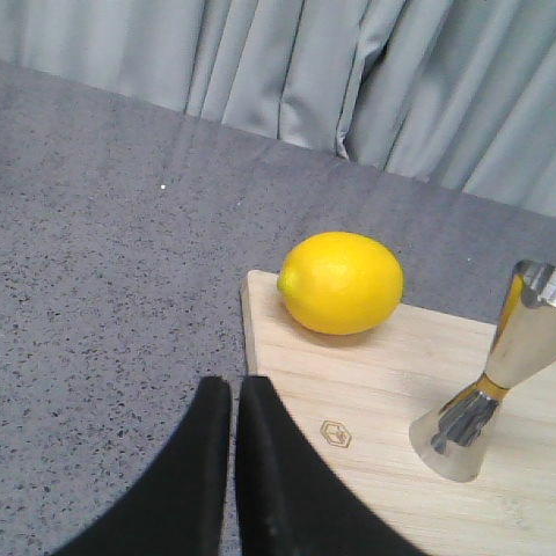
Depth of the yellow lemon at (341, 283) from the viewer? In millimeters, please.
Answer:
335 millimeters.
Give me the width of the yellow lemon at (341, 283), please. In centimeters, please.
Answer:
7.9 centimeters.
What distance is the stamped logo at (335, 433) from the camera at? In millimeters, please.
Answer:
305 millimeters.
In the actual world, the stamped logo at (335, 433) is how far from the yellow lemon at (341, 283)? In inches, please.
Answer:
3.3 inches.
